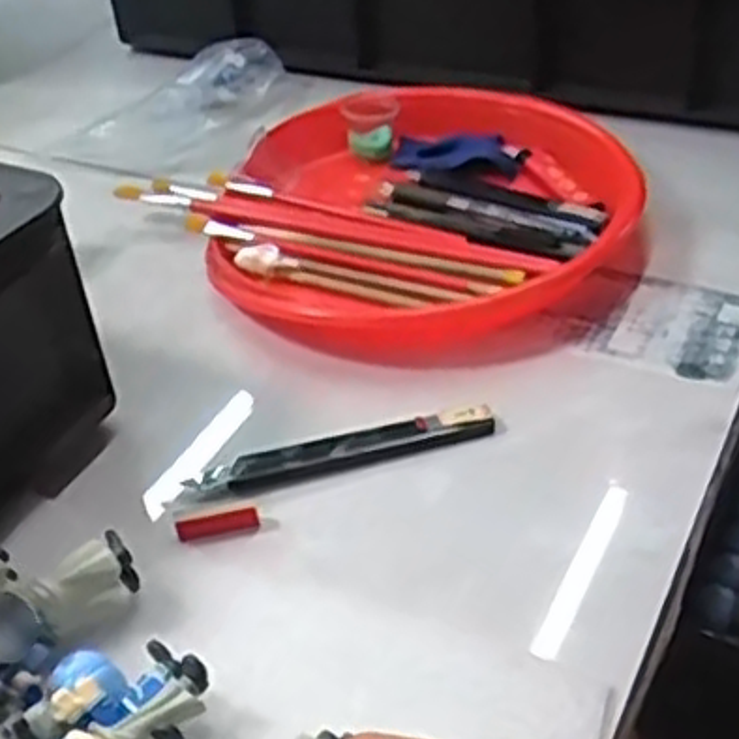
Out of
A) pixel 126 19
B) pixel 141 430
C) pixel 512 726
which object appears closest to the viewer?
pixel 512 726

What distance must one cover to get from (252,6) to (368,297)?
1.160 feet

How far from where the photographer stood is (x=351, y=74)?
2.666 feet

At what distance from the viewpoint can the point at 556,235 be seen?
0.594m

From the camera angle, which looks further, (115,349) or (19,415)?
(115,349)

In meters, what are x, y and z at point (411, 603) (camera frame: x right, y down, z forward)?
(0.016, 0.091, 0.423)

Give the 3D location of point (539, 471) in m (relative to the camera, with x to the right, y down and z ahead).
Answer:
(0.074, 0.044, 0.471)

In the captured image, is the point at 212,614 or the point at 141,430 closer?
the point at 212,614

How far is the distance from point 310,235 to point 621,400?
0.210 m

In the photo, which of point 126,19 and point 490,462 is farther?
point 126,19

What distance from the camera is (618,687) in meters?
0.384

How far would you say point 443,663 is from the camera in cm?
39.5

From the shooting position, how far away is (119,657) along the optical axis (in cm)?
41.1

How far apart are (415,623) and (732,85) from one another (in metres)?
0.436

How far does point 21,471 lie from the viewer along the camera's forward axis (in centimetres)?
46.8

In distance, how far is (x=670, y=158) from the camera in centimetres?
68.3

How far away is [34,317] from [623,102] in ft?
1.508

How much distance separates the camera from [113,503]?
0.496 metres

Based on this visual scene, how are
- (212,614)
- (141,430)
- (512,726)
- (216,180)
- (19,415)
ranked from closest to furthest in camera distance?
(512,726)
(212,614)
(19,415)
(141,430)
(216,180)

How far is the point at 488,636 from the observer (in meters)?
0.405

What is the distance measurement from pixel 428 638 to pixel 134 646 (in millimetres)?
112

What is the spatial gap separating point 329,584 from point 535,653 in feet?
0.288

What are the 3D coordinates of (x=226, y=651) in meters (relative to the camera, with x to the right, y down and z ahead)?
(-0.054, 0.105, 0.405)
